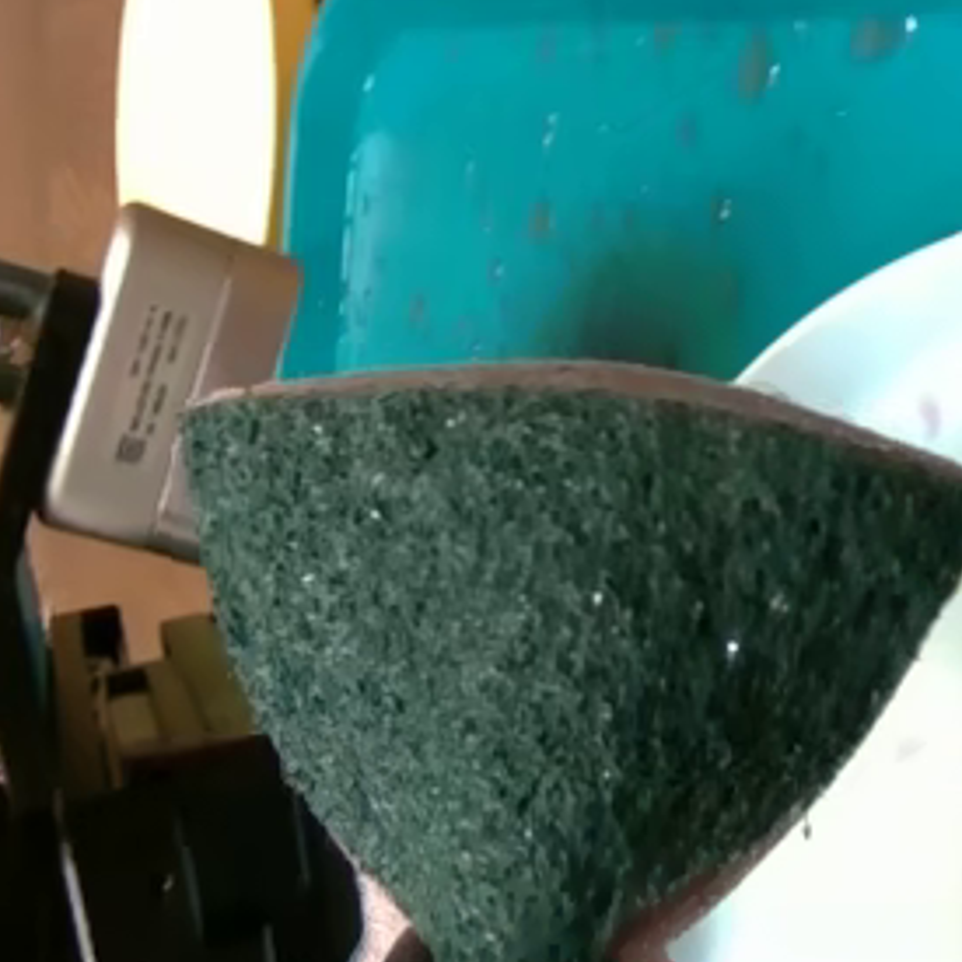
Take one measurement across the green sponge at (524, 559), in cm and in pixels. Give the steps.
True size ≈ 4.5 cm
Edge pixels: (349, 378), (784, 828)
Size in pixels = √((784 - 349)² + (828 - 378)²) = 626 px
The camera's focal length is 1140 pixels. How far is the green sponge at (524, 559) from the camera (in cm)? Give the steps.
Distance = focal length × true size / size in pixels = 1140 × 4.5 / 626 = 8.2 cm
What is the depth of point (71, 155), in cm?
61.5
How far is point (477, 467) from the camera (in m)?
0.08
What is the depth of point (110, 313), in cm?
14.2
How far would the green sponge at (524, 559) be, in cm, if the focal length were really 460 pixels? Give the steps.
Distance = focal length × true size / size in pixels = 460 × 4.5 / 626 = 3.3 cm
